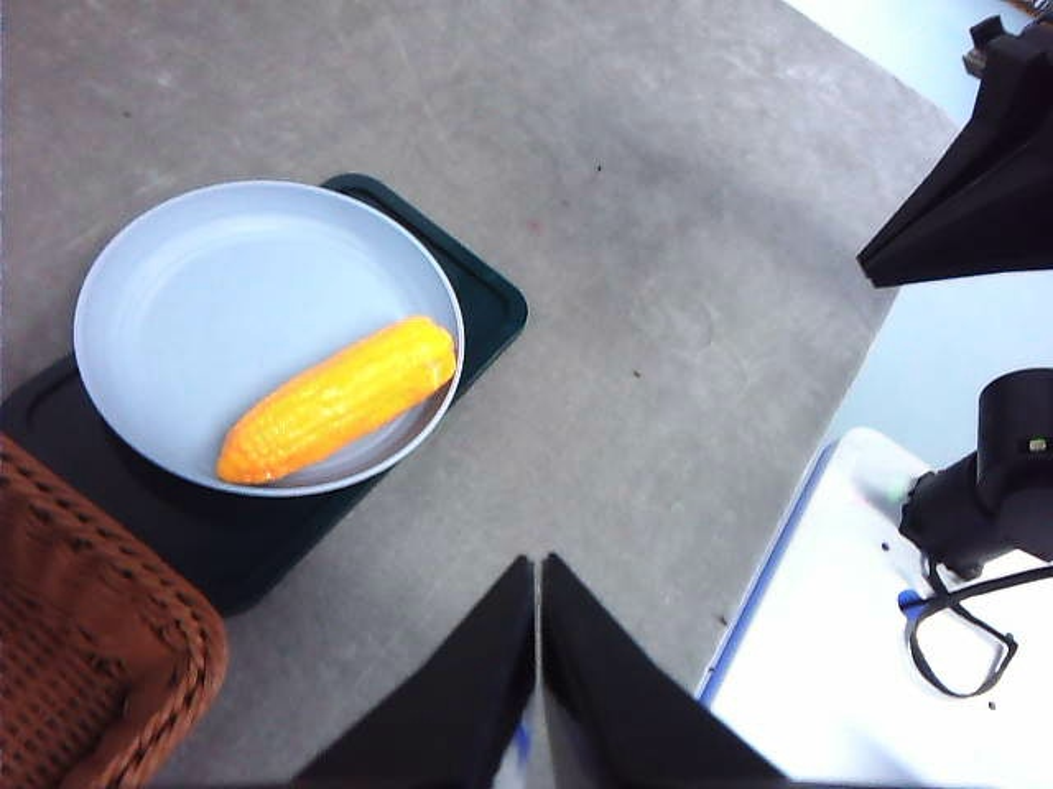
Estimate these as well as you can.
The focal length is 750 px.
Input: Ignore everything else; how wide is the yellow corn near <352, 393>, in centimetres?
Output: roughly 4.5 cm
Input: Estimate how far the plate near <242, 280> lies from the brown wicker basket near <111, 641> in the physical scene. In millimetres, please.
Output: roughly 220 mm
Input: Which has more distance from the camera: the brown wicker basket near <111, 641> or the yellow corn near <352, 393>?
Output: the yellow corn
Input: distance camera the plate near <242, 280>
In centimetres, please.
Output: roughly 45.4 cm
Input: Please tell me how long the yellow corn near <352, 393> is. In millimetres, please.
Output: roughly 142 mm
